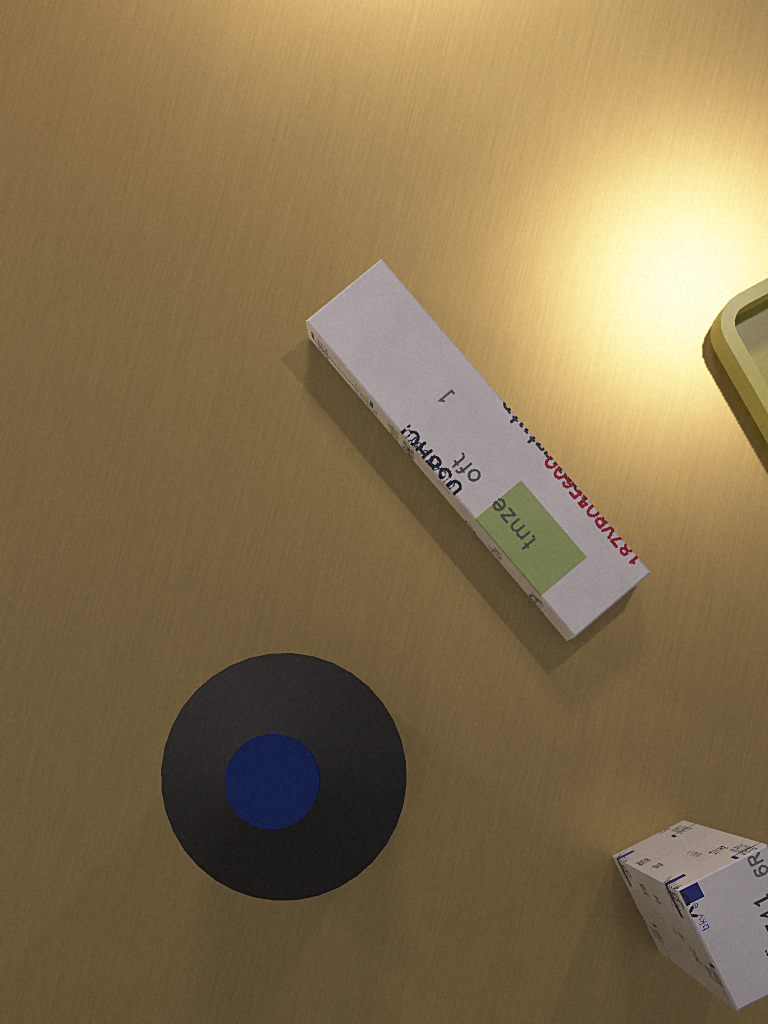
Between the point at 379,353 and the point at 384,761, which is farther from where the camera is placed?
the point at 379,353

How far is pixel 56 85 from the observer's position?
0.96 meters

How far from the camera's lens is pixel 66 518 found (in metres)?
0.94

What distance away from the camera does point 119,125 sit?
95.9cm

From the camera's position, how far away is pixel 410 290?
95.0 cm

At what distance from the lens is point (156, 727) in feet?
3.04

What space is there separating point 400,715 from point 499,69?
12.72 inches

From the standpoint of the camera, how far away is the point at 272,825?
0.61m

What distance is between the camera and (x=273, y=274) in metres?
0.95

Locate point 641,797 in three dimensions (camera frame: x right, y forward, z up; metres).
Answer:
(0.123, 0.923, -0.136)

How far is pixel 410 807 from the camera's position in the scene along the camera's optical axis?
922 mm

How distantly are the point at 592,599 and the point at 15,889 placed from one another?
30.5 cm

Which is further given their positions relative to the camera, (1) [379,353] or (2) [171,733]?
(1) [379,353]

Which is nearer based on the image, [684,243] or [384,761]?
[384,761]

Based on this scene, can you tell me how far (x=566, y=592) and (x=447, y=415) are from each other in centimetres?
9.9

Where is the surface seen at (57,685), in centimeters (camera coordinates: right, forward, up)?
(-15.6, 92.8, -8.3)

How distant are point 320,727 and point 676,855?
22.5 centimetres

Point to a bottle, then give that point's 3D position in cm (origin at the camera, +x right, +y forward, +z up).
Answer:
(283,776), at (-3.2, 61.5, -8.4)
